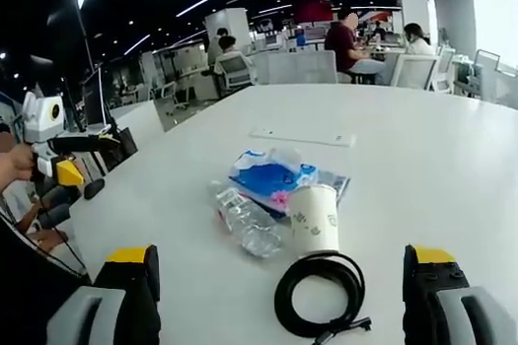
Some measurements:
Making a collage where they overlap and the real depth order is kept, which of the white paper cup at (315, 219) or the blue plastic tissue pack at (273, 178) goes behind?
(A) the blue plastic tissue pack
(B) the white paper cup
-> (A)
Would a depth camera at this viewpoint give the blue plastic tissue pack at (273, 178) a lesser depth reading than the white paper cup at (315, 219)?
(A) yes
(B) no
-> (B)
